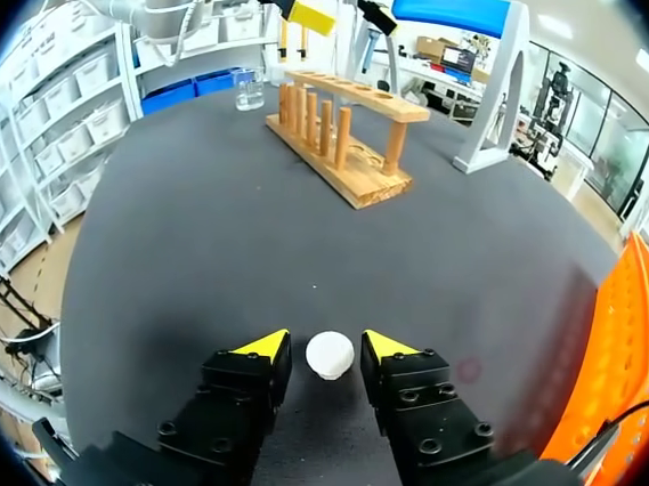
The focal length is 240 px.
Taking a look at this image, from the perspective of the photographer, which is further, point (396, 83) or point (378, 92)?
point (396, 83)

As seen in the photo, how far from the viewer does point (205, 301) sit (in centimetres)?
14.3

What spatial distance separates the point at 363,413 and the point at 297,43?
2.71 m

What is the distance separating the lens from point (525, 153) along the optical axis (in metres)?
2.12

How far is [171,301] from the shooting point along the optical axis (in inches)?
5.52

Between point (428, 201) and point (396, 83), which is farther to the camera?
point (396, 83)

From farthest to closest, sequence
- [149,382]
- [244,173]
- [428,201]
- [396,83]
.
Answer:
[396,83] > [244,173] > [428,201] > [149,382]

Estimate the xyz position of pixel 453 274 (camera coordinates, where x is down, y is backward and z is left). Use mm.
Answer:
(23, -161, -96)

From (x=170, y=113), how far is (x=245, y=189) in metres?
0.49

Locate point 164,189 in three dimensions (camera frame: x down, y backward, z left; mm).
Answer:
(-61, -228, 183)

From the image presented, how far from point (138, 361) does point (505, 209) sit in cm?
36.9

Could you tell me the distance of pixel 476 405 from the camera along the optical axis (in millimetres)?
96

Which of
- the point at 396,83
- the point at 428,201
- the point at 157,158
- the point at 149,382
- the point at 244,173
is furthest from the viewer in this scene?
the point at 396,83

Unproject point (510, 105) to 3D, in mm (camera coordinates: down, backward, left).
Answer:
(-214, -242, -286)

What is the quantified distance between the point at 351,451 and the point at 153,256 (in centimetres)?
20.0

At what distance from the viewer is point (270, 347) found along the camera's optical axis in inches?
3.44

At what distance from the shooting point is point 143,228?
0.19m

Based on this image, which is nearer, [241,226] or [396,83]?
[241,226]

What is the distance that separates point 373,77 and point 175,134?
2827 millimetres

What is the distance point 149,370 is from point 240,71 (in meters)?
0.50

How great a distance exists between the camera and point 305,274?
160 millimetres

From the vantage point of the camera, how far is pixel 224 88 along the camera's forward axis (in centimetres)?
137.4

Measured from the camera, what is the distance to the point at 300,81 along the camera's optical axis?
0.860 feet
